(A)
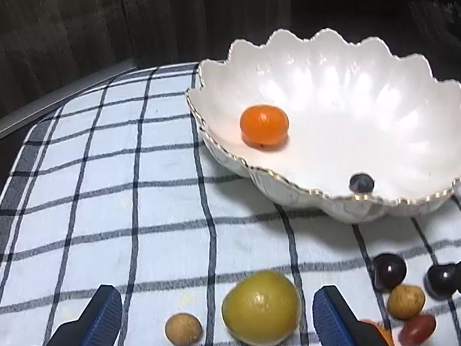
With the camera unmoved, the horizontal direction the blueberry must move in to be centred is left.
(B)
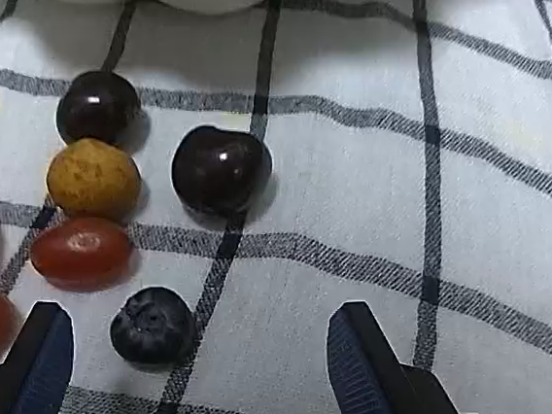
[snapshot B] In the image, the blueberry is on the left.
